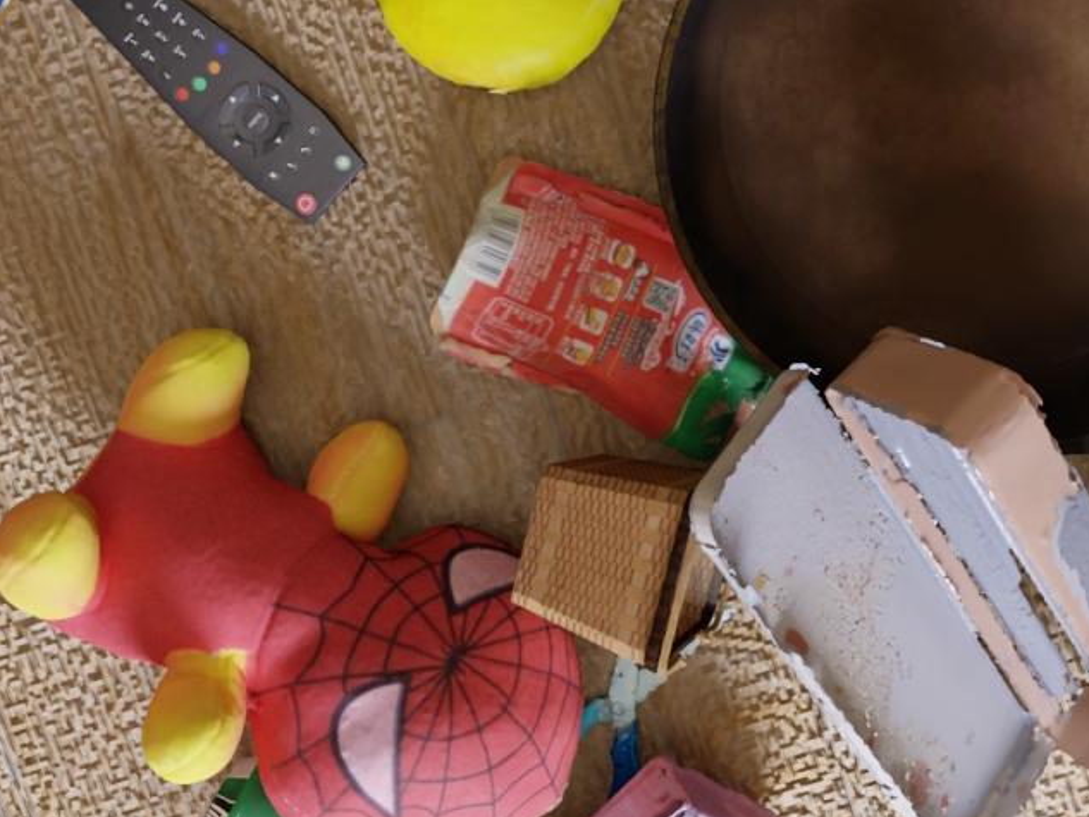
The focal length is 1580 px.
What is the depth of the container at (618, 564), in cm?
56.7
